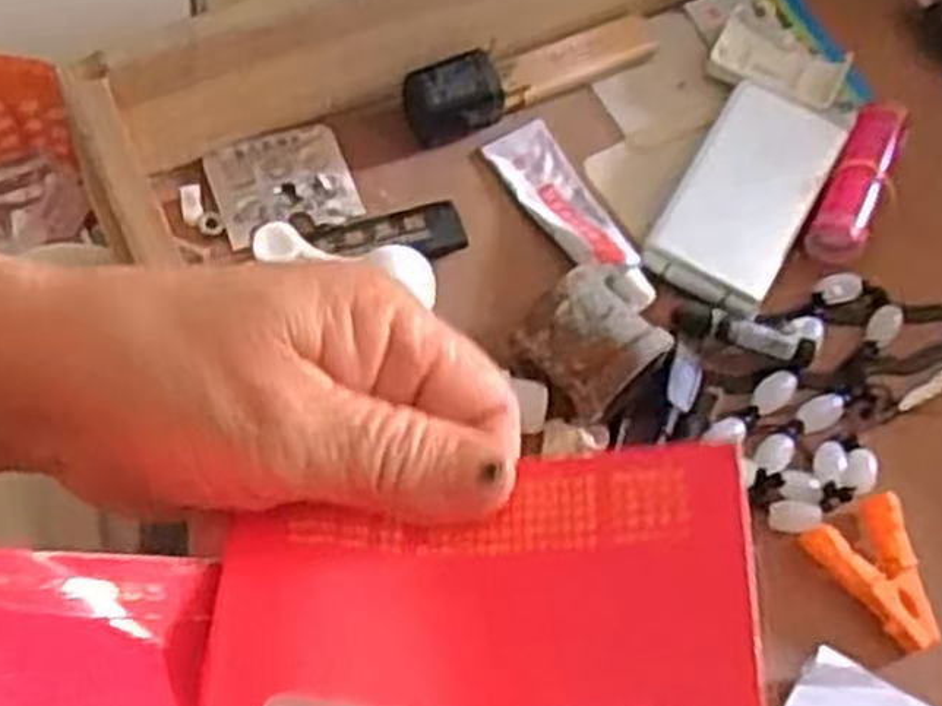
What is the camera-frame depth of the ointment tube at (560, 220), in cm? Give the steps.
Opposite edges: (508, 132), (639, 312)
True size across the view: about 9.3 cm
Apparent size = sqrt((639 - 508)^2 + (312 - 132)^2) = 223 px
Focal length: about 1180 px
Distance = focal length * true size / apparent size = 1180 * 9.3 / 223 = 49.2 cm
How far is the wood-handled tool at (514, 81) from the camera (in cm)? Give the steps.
Opposite edges: (405, 116), (649, 25)
True size across the view: about 11.3 cm
Apparent size = sqrt((649 - 405)^2 + (116 - 25)^2) = 260 px
Distance = focal length * true size / apparent size = 1180 * 11.3 / 260 = 51.3 cm
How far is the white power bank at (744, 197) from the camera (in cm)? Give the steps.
Opposite edges: (795, 101), (691, 295)
True size across the view: about 9.1 cm
Apparent size = sqrt((795 - 691)^2 + (295 - 101)^2) = 220 px
Distance = focal length * true size / apparent size = 1180 * 9.1 / 220 = 48.8 cm
